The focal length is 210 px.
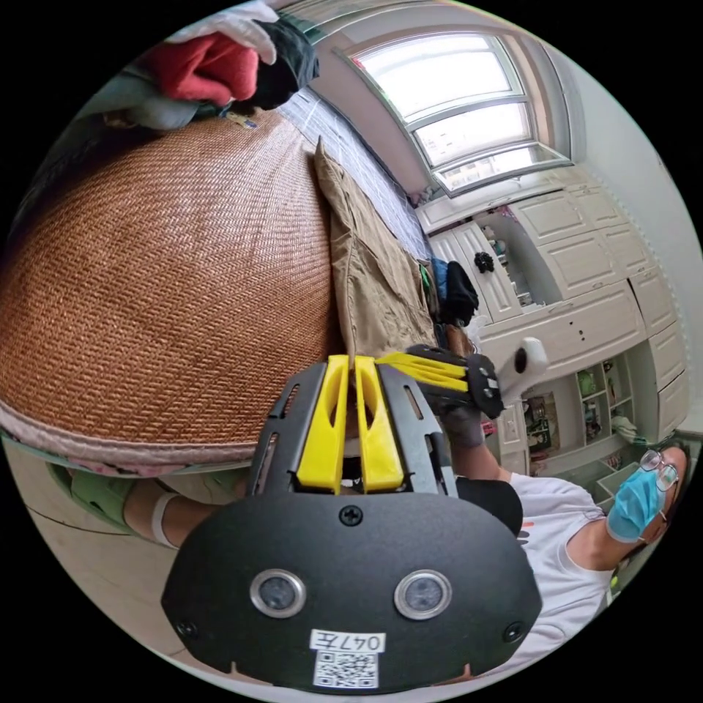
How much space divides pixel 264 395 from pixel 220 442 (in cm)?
8.8

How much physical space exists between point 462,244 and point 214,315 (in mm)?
3608

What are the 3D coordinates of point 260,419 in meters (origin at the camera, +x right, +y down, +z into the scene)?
(-0.126, 0.083, 0.253)

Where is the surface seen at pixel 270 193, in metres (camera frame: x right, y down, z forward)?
(-0.187, -0.366, 0.352)

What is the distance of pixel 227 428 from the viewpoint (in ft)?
0.698

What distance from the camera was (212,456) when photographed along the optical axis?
18.7 cm

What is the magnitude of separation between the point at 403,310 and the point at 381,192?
1.791m

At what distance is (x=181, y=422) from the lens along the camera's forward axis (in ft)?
0.535

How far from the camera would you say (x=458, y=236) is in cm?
278.6

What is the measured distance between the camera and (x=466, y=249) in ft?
8.855

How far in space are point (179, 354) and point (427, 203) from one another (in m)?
4.480

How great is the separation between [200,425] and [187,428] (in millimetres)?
16

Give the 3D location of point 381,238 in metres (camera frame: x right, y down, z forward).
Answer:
(0.159, -0.683, 1.064)

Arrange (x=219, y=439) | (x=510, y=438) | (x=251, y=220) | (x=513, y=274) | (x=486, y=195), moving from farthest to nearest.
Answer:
(x=513, y=274) → (x=486, y=195) → (x=510, y=438) → (x=251, y=220) → (x=219, y=439)

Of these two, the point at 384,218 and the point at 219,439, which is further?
the point at 384,218

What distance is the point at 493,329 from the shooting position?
237.1 cm

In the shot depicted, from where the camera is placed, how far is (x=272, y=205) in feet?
1.139

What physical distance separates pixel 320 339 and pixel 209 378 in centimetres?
21.4

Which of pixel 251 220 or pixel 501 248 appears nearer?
pixel 251 220

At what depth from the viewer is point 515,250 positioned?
2.751 meters

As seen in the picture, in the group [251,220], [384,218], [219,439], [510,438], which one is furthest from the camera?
[510,438]

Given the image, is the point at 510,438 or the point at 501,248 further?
the point at 501,248

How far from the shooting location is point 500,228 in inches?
106.74
